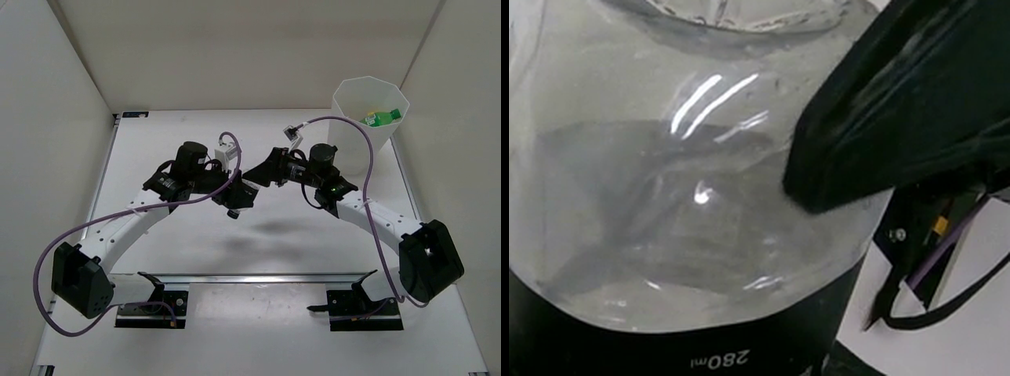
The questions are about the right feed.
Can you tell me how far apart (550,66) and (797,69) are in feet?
0.117

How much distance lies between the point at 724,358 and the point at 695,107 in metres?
0.036

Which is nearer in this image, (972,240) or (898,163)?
(898,163)

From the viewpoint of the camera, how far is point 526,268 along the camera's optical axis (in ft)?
0.284

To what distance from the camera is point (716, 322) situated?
0.087 metres

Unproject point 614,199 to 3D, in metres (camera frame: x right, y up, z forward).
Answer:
(-0.020, -0.002, 0.086)

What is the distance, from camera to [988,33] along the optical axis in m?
0.085

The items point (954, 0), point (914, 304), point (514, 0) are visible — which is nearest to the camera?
point (954, 0)

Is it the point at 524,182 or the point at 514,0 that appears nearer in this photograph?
the point at 524,182

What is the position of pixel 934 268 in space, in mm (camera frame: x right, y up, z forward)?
(143, -68, 543)

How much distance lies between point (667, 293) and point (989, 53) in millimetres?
52

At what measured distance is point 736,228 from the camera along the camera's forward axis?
8.8cm

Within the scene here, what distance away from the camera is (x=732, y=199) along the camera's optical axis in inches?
3.44

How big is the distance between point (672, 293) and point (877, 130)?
0.034 metres

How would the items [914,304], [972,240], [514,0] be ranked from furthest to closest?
1. [972,240]
2. [914,304]
3. [514,0]

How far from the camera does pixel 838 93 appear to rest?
81 mm

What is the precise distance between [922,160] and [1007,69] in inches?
0.62

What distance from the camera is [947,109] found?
8.9 centimetres

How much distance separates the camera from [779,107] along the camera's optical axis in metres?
0.089

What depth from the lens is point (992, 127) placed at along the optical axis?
0.096 metres

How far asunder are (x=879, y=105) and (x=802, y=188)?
14 mm

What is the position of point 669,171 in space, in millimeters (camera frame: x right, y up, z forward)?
(-12, 2, 86)

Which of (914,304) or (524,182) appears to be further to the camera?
(914,304)
